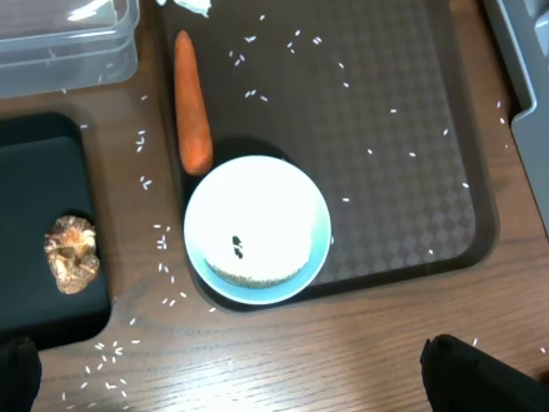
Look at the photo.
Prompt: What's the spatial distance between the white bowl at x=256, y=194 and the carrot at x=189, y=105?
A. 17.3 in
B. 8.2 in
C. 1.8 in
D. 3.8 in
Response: D. 3.8 in

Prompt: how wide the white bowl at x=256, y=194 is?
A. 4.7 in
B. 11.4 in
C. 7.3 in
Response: A. 4.7 in

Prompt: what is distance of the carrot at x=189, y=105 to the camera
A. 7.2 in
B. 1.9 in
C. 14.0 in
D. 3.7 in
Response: C. 14.0 in

